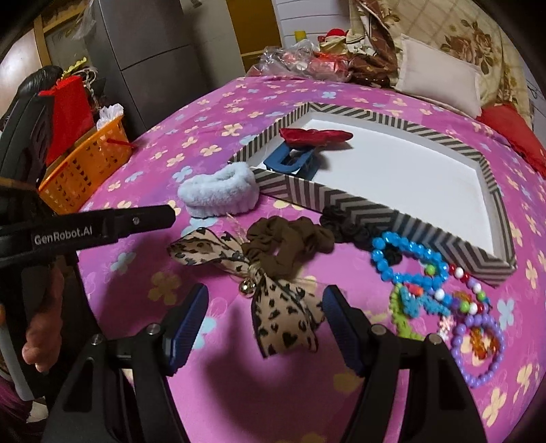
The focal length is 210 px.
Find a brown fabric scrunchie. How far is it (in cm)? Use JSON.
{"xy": [290, 245], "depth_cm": 14.6}
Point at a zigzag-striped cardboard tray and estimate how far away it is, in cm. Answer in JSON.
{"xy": [341, 201], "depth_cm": 17.0}
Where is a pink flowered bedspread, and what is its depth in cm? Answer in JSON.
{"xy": [137, 289], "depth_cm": 18.7}
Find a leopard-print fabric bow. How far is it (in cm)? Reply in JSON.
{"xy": [283, 313], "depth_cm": 11.6}
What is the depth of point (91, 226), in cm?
7.8
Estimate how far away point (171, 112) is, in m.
1.06
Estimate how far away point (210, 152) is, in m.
0.34
